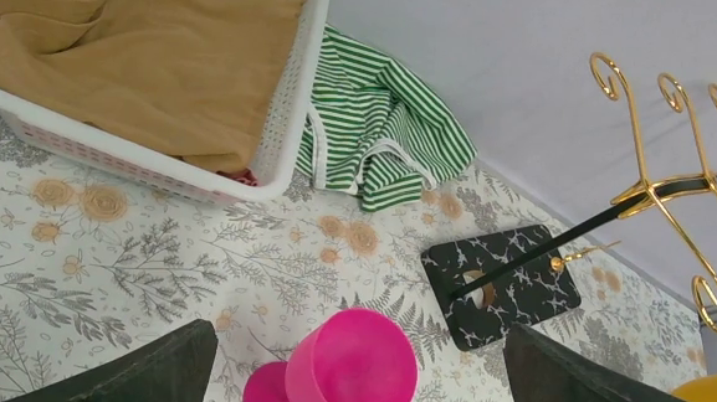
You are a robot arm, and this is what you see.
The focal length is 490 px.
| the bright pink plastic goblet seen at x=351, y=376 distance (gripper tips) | 27 centimetres |
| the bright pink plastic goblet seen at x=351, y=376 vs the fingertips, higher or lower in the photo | lower |
